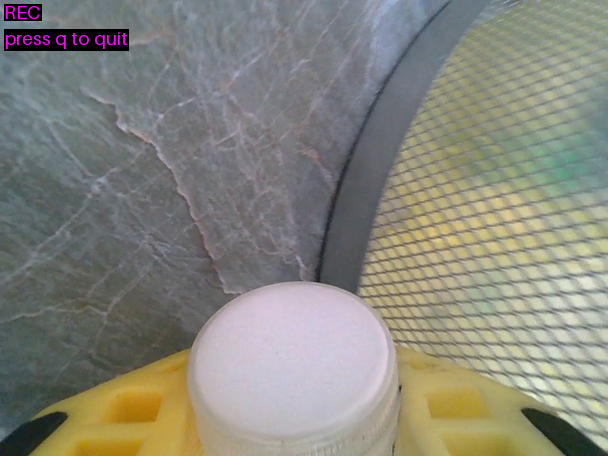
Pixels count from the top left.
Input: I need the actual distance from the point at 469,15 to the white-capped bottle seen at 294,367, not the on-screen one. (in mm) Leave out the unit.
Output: 111
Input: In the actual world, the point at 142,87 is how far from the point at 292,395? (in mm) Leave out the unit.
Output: 61
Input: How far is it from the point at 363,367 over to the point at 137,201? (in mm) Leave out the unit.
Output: 54
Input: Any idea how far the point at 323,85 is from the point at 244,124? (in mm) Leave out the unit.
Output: 26
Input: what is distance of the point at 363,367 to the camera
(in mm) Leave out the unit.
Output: 67
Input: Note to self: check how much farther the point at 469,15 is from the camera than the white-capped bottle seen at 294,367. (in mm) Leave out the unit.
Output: 44
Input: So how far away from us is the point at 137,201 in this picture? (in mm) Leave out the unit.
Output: 75
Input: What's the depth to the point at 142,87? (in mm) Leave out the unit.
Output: 68
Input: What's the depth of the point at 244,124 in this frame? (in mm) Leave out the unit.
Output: 86
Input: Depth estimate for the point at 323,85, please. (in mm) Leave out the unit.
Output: 98
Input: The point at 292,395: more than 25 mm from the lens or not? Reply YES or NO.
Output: YES
